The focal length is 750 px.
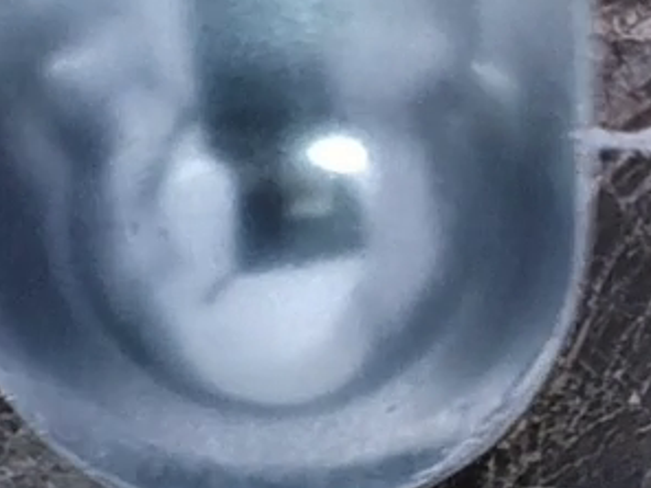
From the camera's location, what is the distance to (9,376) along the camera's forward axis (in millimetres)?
100

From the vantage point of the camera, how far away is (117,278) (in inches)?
3.88

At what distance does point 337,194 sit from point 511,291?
2.7cm

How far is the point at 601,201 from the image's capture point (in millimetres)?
103

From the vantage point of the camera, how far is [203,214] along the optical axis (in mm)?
98

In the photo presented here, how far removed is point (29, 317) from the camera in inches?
3.93

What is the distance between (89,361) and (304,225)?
0.114 feet

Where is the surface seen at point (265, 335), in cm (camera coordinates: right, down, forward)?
(-0.8, 1.2, 9.8)

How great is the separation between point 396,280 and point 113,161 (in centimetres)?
4.1

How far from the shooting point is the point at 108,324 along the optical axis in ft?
0.323

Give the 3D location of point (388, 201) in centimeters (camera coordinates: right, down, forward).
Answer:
(0.8, -0.6, 10.0)

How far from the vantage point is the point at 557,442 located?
0.102m

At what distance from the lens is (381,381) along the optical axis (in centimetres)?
9.8

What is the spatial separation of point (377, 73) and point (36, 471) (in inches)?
2.92

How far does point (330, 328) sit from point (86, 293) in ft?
0.109

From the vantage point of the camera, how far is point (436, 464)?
0.098m

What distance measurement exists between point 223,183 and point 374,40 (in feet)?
0.093

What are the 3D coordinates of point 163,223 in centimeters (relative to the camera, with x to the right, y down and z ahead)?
(-2.1, -0.3, 9.9)
